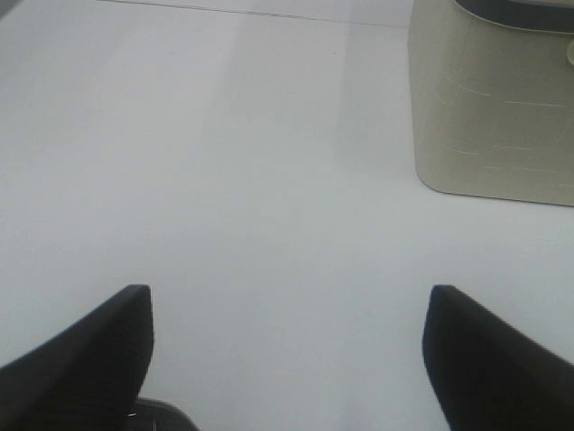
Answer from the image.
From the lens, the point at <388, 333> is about 14.7 inches away.
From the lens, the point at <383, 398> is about 13.5 inches away.
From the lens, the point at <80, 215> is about 17.5 inches away.
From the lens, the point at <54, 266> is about 16.1 inches away.
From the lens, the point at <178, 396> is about 13.5 inches away.
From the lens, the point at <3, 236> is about 16.9 inches away.
